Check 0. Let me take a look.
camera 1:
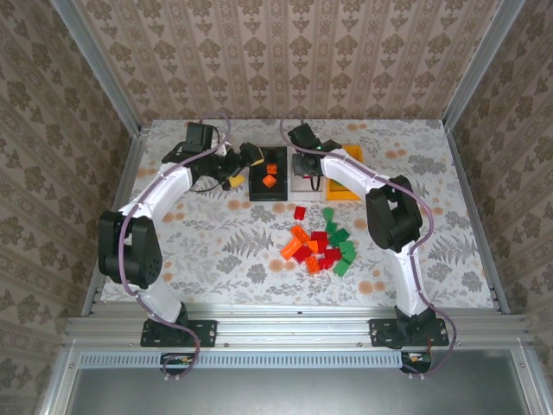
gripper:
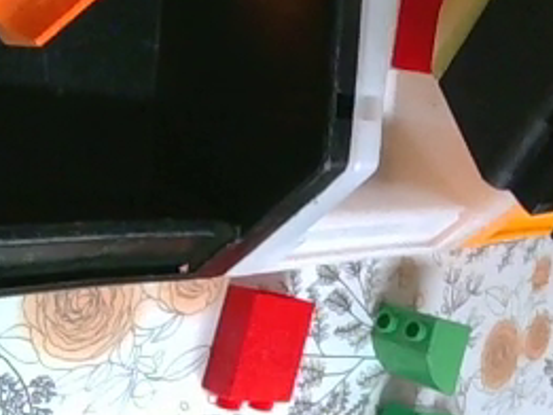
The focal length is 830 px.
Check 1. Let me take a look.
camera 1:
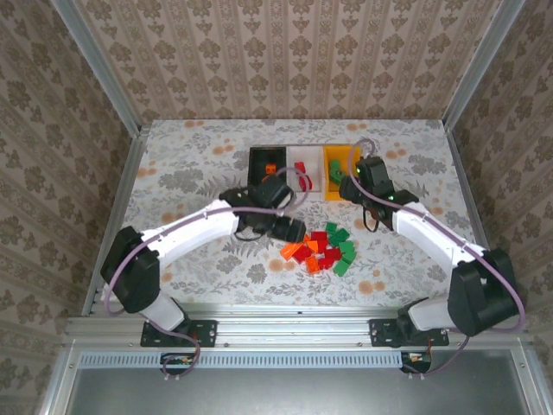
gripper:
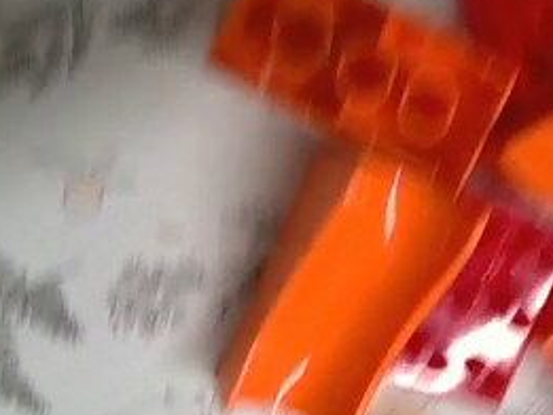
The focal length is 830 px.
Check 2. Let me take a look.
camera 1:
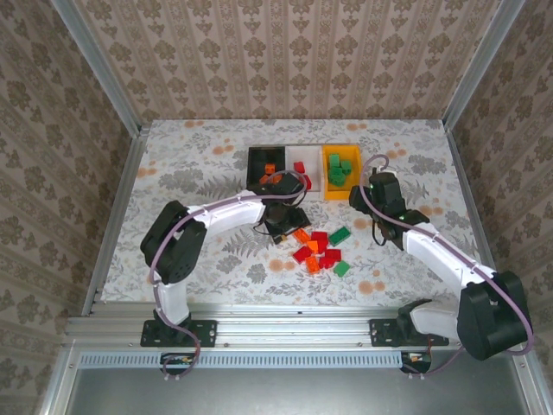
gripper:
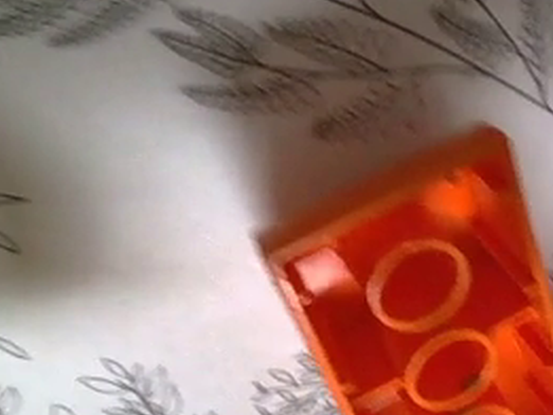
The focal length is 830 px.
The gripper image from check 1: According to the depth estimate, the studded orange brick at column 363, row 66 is 178 mm from the camera.
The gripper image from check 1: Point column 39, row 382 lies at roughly 198 mm from the camera.
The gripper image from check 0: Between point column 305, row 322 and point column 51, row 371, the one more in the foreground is point column 51, row 371.
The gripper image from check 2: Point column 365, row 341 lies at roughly 109 mm from the camera.
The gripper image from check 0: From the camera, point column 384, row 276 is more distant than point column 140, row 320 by 85 mm.
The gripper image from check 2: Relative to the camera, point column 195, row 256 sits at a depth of 118 mm.
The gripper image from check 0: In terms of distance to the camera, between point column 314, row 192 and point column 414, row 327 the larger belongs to point column 414, row 327.
